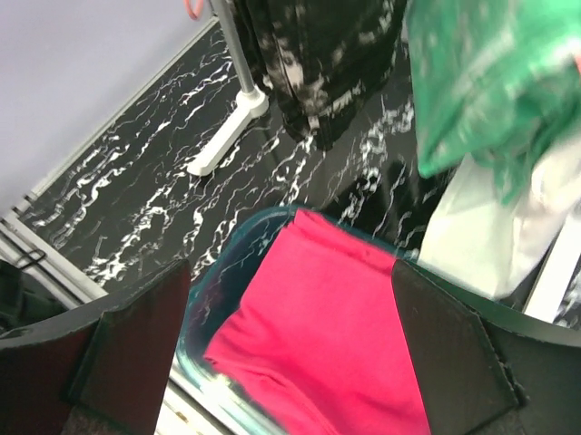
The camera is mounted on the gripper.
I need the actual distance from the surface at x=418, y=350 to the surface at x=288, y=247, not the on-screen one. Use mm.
Approximately 316 millimeters.
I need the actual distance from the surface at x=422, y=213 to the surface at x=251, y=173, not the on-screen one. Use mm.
Approximately 288 millimeters.
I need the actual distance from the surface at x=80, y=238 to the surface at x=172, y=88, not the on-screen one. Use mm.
Approximately 363 millimeters.
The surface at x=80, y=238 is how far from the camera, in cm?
Approximately 60.7 centimeters.
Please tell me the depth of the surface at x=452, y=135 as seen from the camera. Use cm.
Approximately 32.7 centimeters.
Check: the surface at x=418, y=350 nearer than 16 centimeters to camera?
Yes.
